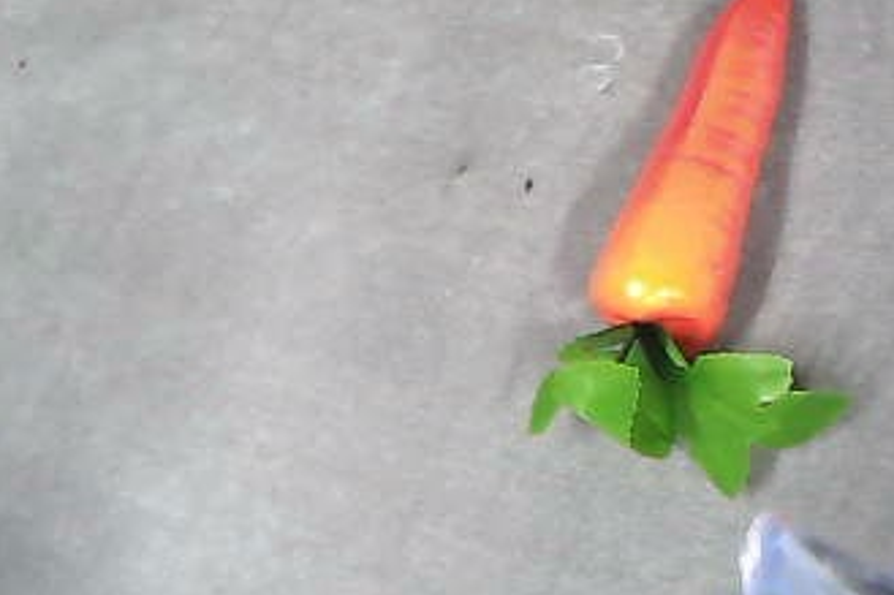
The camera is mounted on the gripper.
what's the forward distance to the carrot at pixel (702, 169) from the fingertips along the gripper's axis 23.8 cm
Side of the carrot at pixel (702, 169) with respect to the end effector: left or right? right
